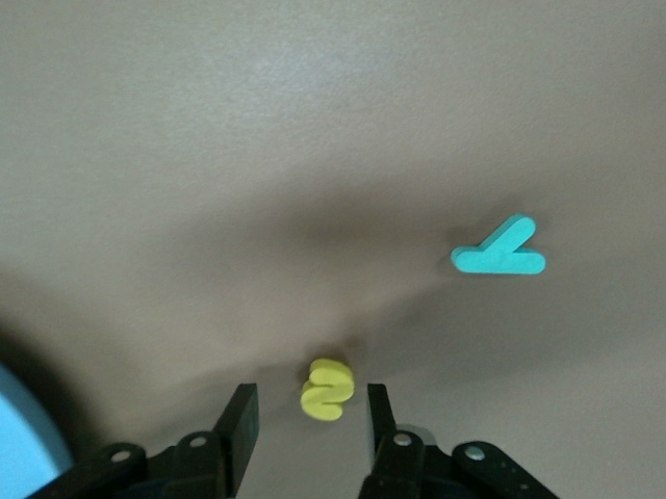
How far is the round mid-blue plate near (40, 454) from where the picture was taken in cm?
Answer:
15cm.
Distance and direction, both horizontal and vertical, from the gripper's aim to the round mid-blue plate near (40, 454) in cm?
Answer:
Left: 10cm / down: 1cm.
